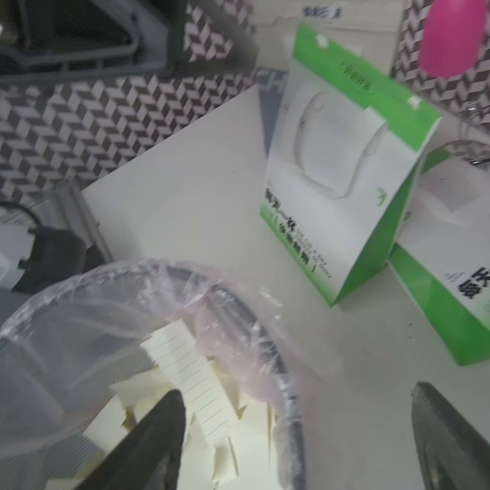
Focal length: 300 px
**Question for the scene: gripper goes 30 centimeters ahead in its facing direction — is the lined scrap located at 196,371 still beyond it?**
No.

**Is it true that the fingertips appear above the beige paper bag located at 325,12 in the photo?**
No.

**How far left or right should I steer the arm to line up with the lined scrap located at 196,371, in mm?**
76 millimeters to the left.

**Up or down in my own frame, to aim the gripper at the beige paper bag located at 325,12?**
Up.

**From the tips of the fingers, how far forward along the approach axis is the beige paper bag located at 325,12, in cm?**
36.2 centimeters.

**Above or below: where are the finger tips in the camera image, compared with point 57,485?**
Above.

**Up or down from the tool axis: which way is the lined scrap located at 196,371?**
Down.

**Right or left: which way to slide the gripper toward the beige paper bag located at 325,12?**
Right.

